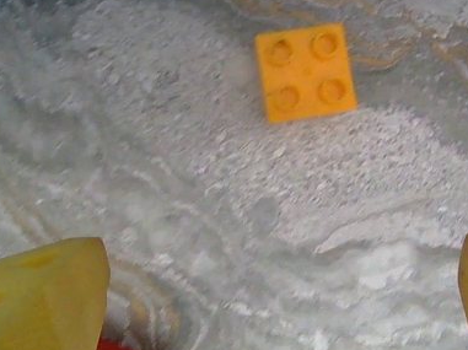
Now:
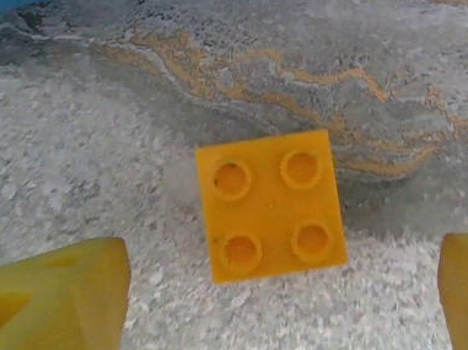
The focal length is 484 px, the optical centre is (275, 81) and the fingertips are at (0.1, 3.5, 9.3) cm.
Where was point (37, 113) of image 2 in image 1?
[133, 24]
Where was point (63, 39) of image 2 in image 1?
out of view
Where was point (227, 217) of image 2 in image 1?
[279, 76]
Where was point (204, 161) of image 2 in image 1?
[262, 43]
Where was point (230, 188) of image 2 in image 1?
[280, 57]
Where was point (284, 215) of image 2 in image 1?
[315, 74]
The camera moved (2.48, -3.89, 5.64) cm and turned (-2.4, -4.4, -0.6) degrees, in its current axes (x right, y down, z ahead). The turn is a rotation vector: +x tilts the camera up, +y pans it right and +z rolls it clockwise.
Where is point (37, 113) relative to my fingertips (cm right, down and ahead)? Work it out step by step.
Same point in image 1: (133, 24)
Lens distortion: small
Without the rotation = (133, 24) rotated by (2.4, 4.4, 0.6) degrees = (173, 3)
Disparity in x = 173 − 37 = 136 px
Pixels from centre = 173 − 275 = -102 px
Depth = (focal length × move right − pixels from centre × move ahead) ÷ disparity = (484 × 2.48 − (-102) × 5.64) ÷ 136 = (1200.32 − (-575.28)) ÷ 136 = 1775.6 ÷ 136 = 13.1 cm
Right of the camera = (x − centre x) × depth ÷ focal length = (37 − 275) × 13.1 ÷ 484 = -6.4 cm
Down from the camera = (y − centre y) × depth ÷ focal length = (113 − 81) × 13.1 ÷ 484 = 0.9 cm
Offset = (right, down, depth) − fingertips = (-6.4, 0.9, 13.1) − (0.1, 3.5, 9.3) = (-6.5, -2.6, 3.8) cm
Between the fingers? no
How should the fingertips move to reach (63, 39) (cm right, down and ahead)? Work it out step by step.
Same point in image 1: out of view, so can't triangulate
Estimated depth ≈ 13.1 cm
Right of the camera = (x − centre x) × depth ÷ focal length = (63 − 275) × 13.1 ÷ 484 = -5.7 cm
Down from the camera = (y − centre y) × depth ÷ focal length = (39 − 81) × 13.1 ÷ 484 = -1.1 cm
Offset = (right, down, depth) − fingertips = (-5.7, -1.1, 13.1) − (0.1, 3.5, 9.3) = (-5.8, -4.6, 3.8) cm
Between the fingers? no
